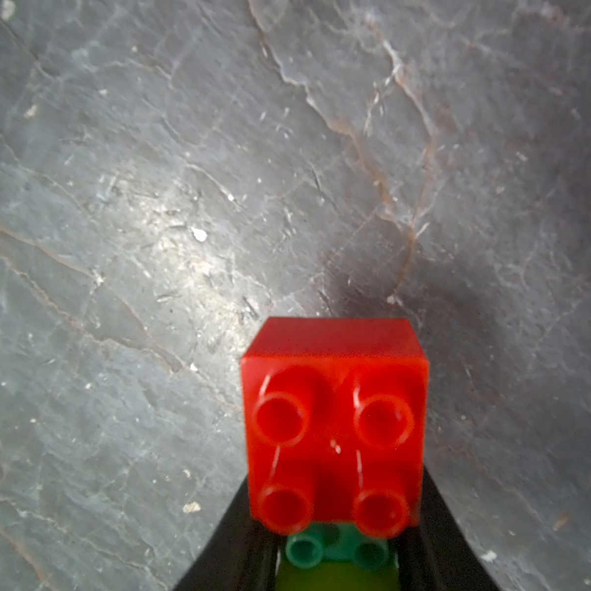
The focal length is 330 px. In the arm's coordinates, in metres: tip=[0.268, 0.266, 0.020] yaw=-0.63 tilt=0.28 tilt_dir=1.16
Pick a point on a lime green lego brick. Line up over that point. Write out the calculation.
Lime green lego brick: pixel (345, 571)
Going straight down, the gripper lands at: (335, 476)
Gap right in the image ~ 0.004 m
Gap up in the image ~ 0.000 m
Image right, in the arm's axes = (cos(yaw), sin(yaw)) = (cos(-0.63), sin(-0.63)) = (0.808, -0.589)
Image up, in the arm's axes = (-sin(yaw), cos(yaw)) = (0.589, 0.808)
Move = gap right * image right + gap up * image up = 0.004 * (0.808, -0.589) + 0.000 * (0.589, 0.808) = (0.003, -0.002) m
Target = tip + move = (0.268, 0.266) + (0.003, -0.002) = (0.271, 0.264) m
Distance to move = sqrt(0.003**2 + (-0.002)**2) = 0.004 m
Lined up before the move (within 0.02 m)? 0.004 < 0.02, so yes
